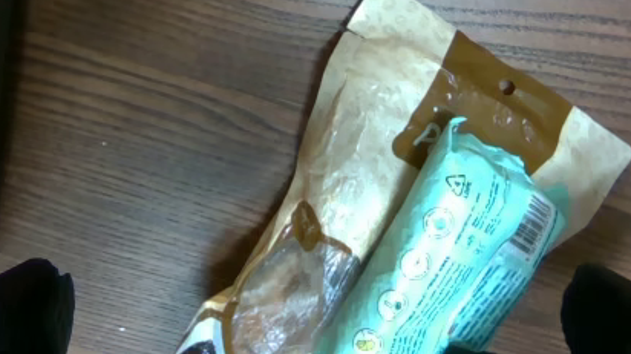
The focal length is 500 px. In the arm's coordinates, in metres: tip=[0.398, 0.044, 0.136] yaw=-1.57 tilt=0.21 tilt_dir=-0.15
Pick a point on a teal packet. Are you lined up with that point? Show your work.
Teal packet: pixel (474, 232)
Where the gripper would land: (290, 109)
Error right in the picture ~ 0.074 m
Error up in the picture ~ -0.039 m
Picture right, in the arm's axes = (cos(yaw), sin(yaw)) = (cos(-1.57), sin(-1.57)) = (0.001, -1.000)
Picture up, in the arm's axes = (-sin(yaw), cos(yaw)) = (1.000, 0.001)
Move = error right * picture right + error up * picture up = 0.074 * (0.001, -1.000) + (-0.039) * (1.000, 0.001) = (-0.039, -0.074) m
Goal = tip + move = (0.398, 0.044) + (-0.039, -0.074) = (0.359, -0.030) m
Length of the move = sqrt((-0.039)**2 + (-0.074)**2) = 0.084 m
Lined up (within 0.02 m)? 0.084 >= 0.02, so no
